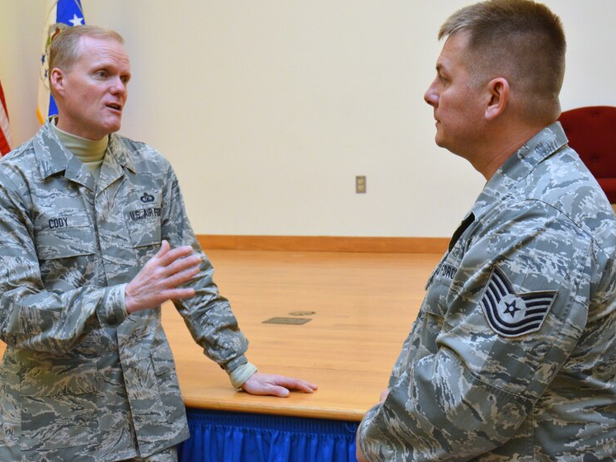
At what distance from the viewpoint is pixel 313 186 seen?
5787 millimetres

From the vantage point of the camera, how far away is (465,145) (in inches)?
45.4

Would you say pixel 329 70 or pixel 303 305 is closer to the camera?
pixel 303 305

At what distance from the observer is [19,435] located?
5.52 ft

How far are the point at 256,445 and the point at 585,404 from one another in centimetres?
117

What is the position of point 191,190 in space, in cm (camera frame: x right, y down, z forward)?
(-97, -34, 612)

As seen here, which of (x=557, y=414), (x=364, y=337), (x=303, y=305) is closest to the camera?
(x=557, y=414)

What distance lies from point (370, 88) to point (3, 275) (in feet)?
14.2

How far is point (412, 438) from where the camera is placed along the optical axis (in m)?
1.10

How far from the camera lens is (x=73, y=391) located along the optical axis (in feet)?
5.61

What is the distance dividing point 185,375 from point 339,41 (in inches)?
152

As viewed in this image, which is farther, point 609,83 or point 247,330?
point 609,83

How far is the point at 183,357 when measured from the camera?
2.55 metres

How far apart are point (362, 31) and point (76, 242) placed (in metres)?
4.24

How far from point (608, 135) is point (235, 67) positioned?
2.84 m

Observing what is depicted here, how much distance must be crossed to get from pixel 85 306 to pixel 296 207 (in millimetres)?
4364

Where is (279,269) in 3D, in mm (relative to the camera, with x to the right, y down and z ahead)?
(-185, 253, 4822)

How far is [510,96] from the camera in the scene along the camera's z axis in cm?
108

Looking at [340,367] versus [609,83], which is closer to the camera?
[340,367]

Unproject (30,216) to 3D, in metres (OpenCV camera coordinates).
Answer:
(-0.63, -0.03, 1.66)

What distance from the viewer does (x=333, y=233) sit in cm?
577

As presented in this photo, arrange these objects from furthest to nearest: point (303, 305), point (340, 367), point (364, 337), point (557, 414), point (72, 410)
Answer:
point (303, 305)
point (364, 337)
point (340, 367)
point (72, 410)
point (557, 414)

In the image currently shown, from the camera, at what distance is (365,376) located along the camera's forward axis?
2255 millimetres
